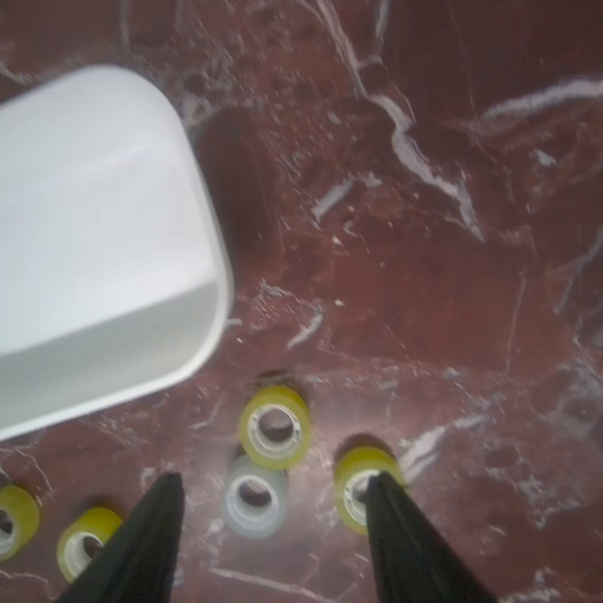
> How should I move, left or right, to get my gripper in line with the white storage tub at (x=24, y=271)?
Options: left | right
left
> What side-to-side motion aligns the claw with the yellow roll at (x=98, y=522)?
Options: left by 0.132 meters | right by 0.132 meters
left by 0.132 meters
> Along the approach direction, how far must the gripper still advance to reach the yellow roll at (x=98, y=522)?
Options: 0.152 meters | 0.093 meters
0.093 meters
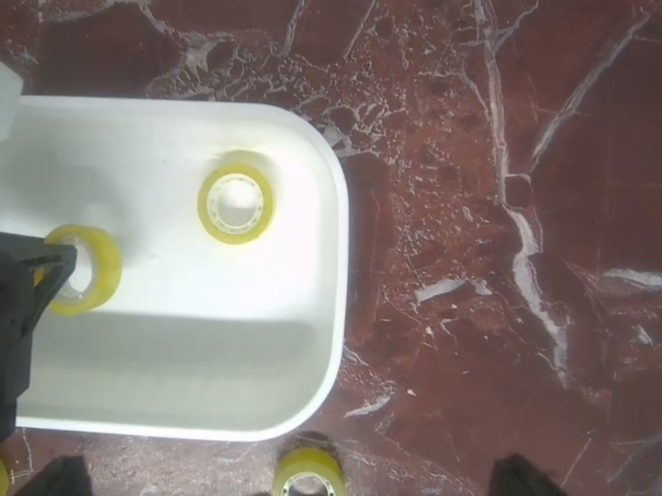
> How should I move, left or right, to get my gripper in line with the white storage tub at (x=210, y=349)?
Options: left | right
left
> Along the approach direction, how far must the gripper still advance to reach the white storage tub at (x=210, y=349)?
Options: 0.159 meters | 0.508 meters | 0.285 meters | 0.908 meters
0.159 meters
